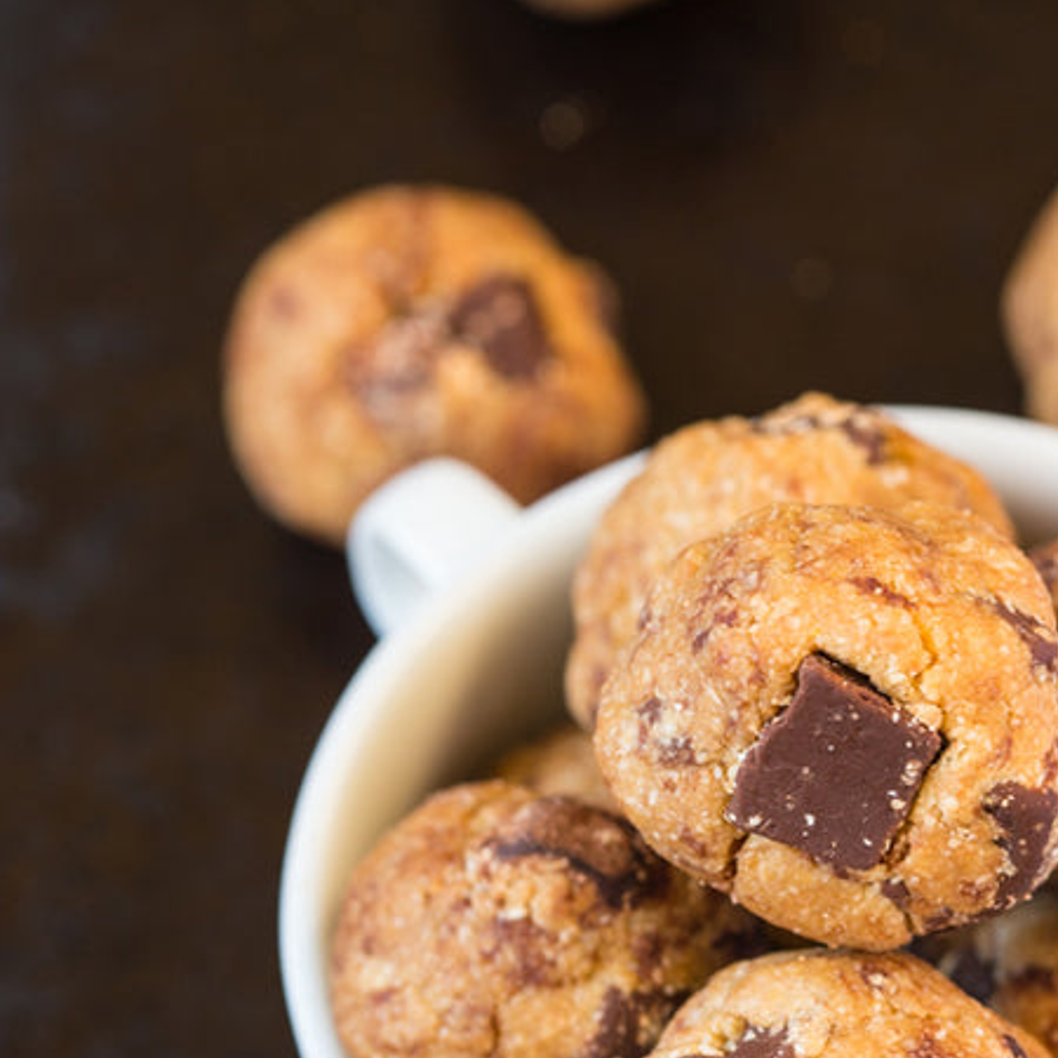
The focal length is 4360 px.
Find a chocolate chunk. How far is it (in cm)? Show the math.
Position in the image: (833, 769)
Opposite edges: (779, 842), (885, 697)
Size in the image = sqrt((885 - 779)^2 + (842 - 697)^2) = 180 px
True size: about 1.3 cm
Depth = focal length * true size / size in the image = 4360 * 1.3 / 180 = 31.5 cm
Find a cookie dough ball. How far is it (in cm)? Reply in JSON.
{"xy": [849, 722], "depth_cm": 32.3}
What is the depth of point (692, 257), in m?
0.468
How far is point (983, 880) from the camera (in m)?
0.329
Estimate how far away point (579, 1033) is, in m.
0.347
